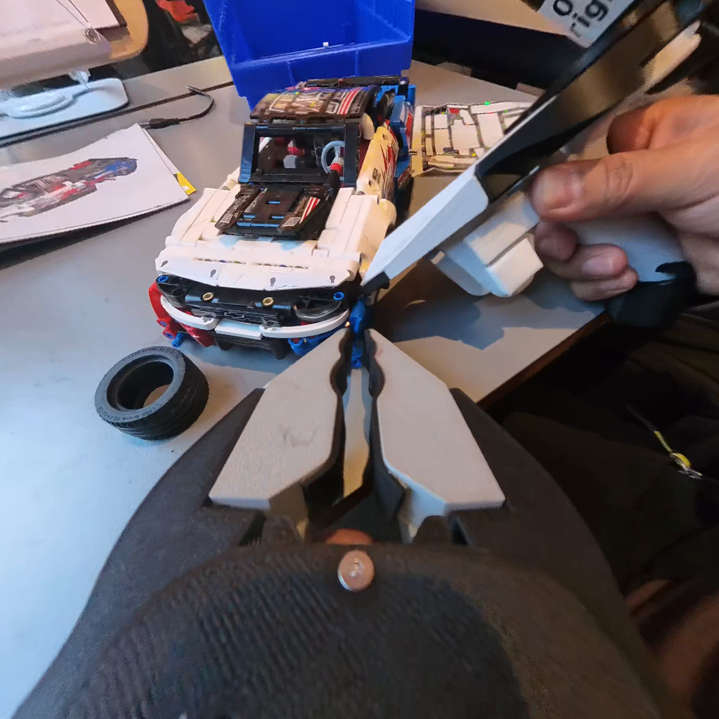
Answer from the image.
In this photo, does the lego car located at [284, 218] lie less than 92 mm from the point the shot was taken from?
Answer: no
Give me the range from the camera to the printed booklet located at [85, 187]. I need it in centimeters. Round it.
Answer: 30 cm
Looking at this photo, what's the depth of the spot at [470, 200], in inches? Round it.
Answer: 5 in
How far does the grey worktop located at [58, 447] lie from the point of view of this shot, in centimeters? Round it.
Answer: 15 cm
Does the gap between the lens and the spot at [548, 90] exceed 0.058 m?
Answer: yes
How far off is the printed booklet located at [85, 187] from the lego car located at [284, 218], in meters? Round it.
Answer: 0.29 m
